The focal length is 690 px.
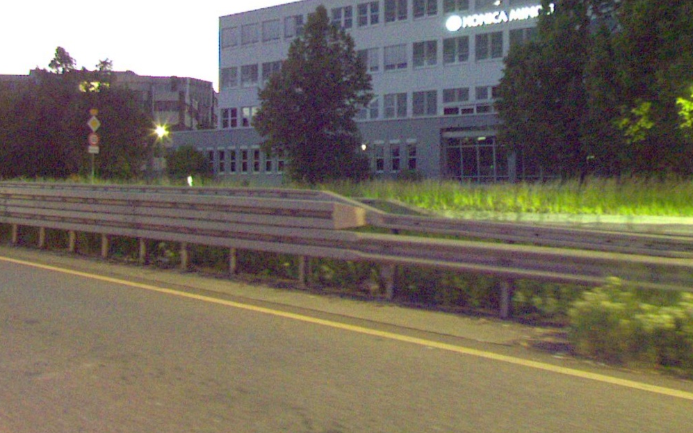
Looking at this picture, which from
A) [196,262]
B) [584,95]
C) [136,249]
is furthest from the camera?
[584,95]

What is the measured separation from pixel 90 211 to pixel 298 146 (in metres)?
27.1

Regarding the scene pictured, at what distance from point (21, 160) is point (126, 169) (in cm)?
2016

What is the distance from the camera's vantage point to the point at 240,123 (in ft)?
206

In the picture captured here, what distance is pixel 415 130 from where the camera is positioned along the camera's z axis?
45748mm

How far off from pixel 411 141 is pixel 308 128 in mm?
8123

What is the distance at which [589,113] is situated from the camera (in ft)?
106

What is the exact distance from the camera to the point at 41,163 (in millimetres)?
60673

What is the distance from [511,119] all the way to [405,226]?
96.1 ft

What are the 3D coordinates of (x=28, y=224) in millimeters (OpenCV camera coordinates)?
(-5460, 132, 12033)

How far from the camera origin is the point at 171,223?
9.50 metres

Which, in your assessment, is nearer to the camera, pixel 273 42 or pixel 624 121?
pixel 624 121

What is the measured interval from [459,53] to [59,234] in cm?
4072

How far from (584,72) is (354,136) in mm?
14095

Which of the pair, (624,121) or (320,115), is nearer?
(624,121)

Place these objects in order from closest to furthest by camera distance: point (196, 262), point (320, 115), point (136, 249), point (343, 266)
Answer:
1. point (343, 266)
2. point (196, 262)
3. point (136, 249)
4. point (320, 115)

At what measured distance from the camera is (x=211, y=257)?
10.1 meters

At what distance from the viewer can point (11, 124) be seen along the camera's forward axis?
62672mm

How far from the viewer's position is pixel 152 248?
10.9m

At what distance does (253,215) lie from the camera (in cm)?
857

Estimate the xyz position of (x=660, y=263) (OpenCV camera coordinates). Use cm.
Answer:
(253, 36, 560)

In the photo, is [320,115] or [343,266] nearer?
[343,266]

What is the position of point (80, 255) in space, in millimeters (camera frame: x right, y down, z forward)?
(-4423, 619, 11673)
